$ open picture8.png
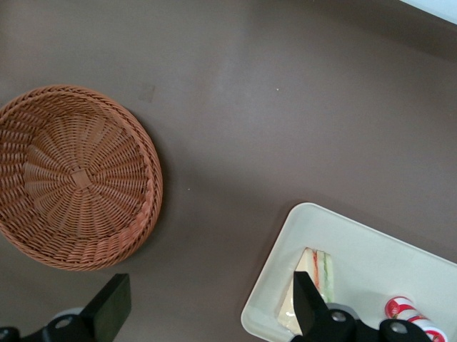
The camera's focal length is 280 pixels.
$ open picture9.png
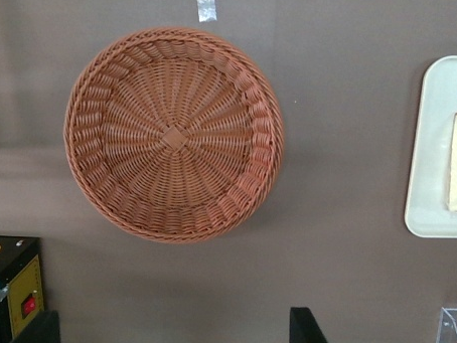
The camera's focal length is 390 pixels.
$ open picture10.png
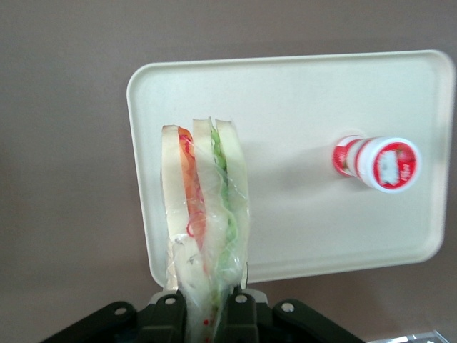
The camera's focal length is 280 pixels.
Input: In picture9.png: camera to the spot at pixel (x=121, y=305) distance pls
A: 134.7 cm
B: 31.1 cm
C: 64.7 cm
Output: C: 64.7 cm
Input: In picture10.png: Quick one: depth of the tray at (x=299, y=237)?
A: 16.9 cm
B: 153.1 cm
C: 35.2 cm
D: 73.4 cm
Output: C: 35.2 cm
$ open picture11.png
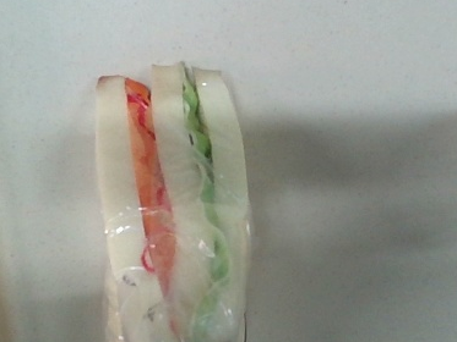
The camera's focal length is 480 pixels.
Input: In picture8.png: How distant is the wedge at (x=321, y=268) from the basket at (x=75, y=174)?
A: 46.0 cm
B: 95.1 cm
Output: A: 46.0 cm
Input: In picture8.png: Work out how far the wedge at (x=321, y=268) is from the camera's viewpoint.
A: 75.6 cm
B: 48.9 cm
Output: B: 48.9 cm
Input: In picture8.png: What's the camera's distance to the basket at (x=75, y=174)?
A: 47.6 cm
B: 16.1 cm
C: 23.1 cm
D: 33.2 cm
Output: A: 47.6 cm
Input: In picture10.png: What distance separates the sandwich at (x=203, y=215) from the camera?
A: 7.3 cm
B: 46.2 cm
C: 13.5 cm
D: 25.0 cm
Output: C: 13.5 cm
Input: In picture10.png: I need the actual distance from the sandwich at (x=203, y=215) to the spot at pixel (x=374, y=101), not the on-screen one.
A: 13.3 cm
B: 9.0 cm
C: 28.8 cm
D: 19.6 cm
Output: C: 28.8 cm
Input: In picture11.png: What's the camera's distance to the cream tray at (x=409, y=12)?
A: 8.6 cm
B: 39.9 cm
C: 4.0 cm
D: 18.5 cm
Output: D: 18.5 cm
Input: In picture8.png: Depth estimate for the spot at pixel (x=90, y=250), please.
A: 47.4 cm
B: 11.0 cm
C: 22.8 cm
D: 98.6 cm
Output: A: 47.4 cm
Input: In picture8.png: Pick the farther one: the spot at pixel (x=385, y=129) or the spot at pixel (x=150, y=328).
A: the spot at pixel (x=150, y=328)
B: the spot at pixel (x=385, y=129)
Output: A: the spot at pixel (x=150, y=328)
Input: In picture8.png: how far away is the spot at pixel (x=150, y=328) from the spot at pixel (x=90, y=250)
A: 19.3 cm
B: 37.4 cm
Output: A: 19.3 cm
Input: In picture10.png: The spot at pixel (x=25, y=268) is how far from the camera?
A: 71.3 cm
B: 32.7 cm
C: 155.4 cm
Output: B: 32.7 cm
